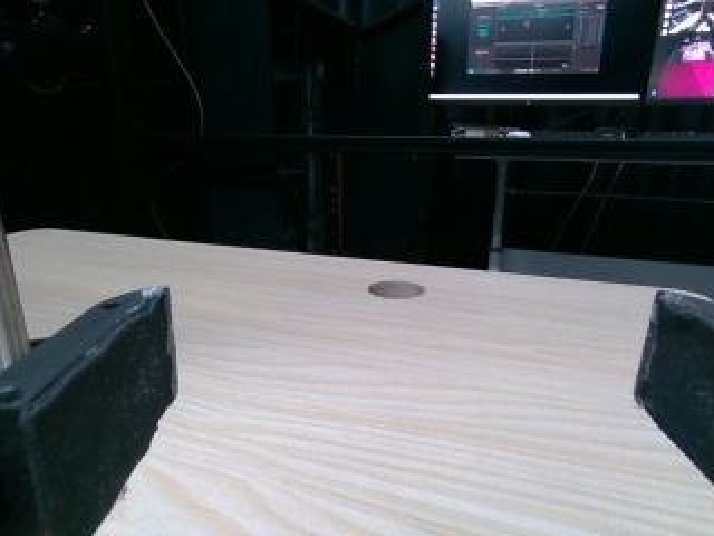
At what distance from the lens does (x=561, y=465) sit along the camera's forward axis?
8.07 inches

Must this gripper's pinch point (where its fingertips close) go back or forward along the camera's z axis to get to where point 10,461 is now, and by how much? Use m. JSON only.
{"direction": "back", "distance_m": 0.056}

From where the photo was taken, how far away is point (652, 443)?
0.715 ft

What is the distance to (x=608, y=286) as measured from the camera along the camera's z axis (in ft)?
1.407

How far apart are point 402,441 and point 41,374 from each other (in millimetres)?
183

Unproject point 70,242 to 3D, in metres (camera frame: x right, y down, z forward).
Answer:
(-0.356, -0.032, 0.597)

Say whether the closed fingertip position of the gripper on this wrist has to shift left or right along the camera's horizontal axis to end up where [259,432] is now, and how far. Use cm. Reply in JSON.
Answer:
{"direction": "left", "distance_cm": 5.5}

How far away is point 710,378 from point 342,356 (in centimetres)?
24.6

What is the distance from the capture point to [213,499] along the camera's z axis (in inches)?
7.40

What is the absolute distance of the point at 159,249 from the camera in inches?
22.01

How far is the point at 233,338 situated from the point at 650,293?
34.5cm

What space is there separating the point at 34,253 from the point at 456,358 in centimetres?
50.5

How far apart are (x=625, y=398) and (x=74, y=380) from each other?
0.265m

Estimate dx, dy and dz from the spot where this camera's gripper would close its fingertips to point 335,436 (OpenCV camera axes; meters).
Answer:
(-0.018, 0.070, 0.113)

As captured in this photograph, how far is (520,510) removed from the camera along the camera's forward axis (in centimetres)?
18.1

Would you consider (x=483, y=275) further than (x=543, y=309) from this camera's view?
Yes

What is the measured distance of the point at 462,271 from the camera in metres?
0.472

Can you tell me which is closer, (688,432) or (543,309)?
(688,432)

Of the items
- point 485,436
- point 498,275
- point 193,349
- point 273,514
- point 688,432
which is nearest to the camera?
point 688,432

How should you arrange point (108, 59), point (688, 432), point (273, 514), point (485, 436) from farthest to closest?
point (108, 59), point (485, 436), point (273, 514), point (688, 432)

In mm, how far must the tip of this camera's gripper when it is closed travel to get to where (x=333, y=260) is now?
402

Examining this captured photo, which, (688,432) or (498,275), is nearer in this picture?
(688,432)

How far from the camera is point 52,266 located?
497 mm

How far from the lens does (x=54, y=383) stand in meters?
0.062

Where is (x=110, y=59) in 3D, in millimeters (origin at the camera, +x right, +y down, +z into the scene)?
(-503, -426, 980)

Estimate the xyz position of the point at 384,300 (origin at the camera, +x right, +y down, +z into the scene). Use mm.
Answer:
(23, 26, 397)

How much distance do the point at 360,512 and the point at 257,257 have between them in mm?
372
